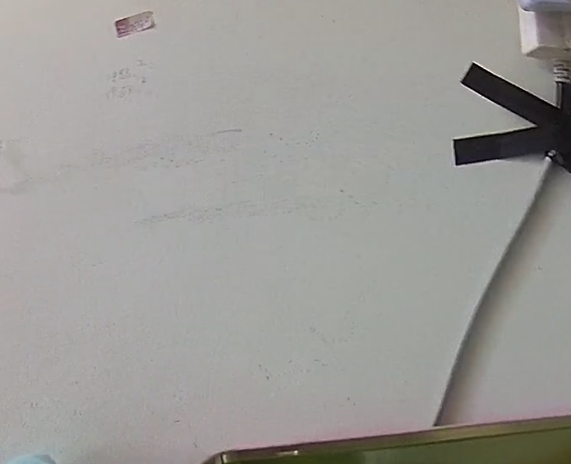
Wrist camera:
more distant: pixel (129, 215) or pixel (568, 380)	pixel (129, 215)
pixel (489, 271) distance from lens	41 centimeters
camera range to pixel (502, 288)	41 centimeters
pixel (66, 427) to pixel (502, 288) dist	35 centimeters
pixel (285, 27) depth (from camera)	45 centimeters
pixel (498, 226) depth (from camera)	41 centimeters
